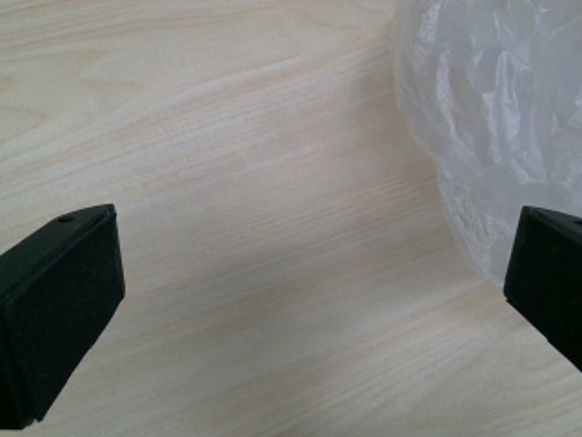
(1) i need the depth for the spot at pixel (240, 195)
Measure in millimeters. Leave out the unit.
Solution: 163
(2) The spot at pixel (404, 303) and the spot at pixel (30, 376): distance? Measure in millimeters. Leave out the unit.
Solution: 133
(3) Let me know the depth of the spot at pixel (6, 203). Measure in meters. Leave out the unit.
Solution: 0.154
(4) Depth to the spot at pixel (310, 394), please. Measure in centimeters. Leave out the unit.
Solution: 15.0
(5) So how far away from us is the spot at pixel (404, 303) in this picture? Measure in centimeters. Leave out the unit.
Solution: 16.1
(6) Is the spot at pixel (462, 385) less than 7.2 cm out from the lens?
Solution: Nope
